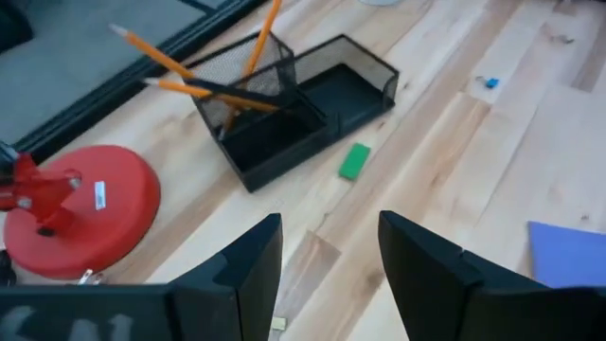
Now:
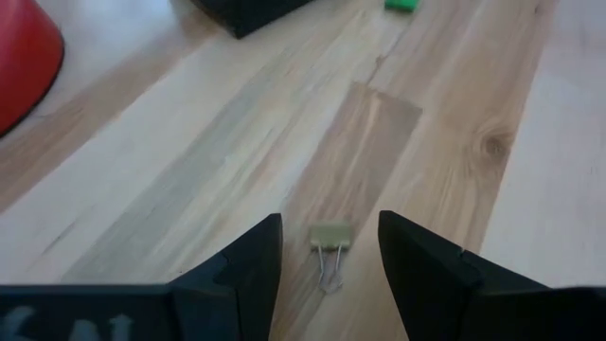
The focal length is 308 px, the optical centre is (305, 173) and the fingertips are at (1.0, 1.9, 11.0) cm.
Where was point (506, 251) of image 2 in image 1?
out of view
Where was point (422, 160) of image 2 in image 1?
[331, 286]
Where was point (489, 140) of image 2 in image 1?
[370, 277]
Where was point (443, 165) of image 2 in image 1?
[341, 290]
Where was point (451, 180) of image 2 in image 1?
[342, 299]
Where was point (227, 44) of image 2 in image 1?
[245, 196]
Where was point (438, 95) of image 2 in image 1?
[353, 243]
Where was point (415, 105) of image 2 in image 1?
[338, 249]
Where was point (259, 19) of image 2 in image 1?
[263, 182]
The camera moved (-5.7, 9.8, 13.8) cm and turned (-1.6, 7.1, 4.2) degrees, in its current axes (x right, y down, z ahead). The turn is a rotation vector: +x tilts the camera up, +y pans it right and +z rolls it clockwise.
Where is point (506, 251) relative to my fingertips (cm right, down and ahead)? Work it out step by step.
In image 1: out of view, so can't triangulate
Estimated depth ~ 11.9 cm
Right of the camera ~ 7.9 cm
Down from the camera ~ 3.1 cm
From the fingertips = (right, down, depth) - fingertips = (7.9, 3.1, 11.9) - (1.0, 1.9, 11.0) = (6.9, 1.2, 0.9) cm
Would closing now pinch that exact spot? no
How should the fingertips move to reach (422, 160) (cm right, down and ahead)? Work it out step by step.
In image 1: (331, 286)
Lens distortion: small
Without the rotation = (331, 286) rotated by (1.6, -7.1, -4.2) degrees = (301, 275)
Shift in x = 301 - 422 = -121 px
Pixels from centre = 301 - 305 = -4 px
Depth = (focal length * move right - pixels from centre * move ahead) / shift = (308 * (-5.7) - (-4) * 13.8) / (-121) = (-1755.6 - (-55.2)) / (-121) = -1700.4 / (-121) = 14.1 cm
Right of the camera = (x - centre x) * depth / focal length = (422 - 305) * 14.1 / 308 = 5.4 cm
Down from the camera = (y - centre y) * depth / focal length = (160 - 173) * 14.1 / 308 = -0.6 cm
From the fingertips = (right, down, depth) - fingertips = (5.4, -0.6, 14.1) - (1.0, 1.9, 11.0) = (4.4, -2.5, 3.1) cm
Would closing now pinch that exact spot? no
